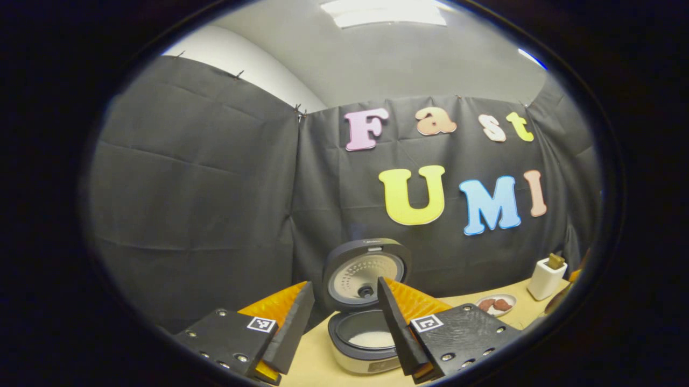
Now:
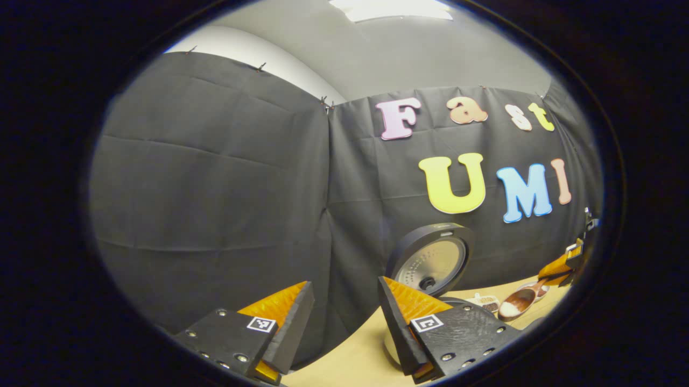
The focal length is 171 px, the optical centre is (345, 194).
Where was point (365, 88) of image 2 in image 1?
[345, 96]
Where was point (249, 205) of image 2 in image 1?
[216, 210]
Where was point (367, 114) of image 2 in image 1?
[335, 124]
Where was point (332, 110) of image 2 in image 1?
[304, 119]
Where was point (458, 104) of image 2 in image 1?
[428, 115]
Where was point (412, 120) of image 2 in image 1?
[378, 131]
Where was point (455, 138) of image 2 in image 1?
[419, 150]
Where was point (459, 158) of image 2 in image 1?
[420, 170]
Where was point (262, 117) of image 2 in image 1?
[233, 127]
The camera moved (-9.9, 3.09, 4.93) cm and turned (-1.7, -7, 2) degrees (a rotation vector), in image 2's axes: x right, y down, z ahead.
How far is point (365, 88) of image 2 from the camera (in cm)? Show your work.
Same point in image 1: (345, 96)
Lens distortion: too large to triangulate
Depth ≈ 231.5 cm
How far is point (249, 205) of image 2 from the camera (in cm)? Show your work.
Same point in image 1: (216, 210)
Lens distortion: too large to triangulate
Depth ≈ 60.1 cm
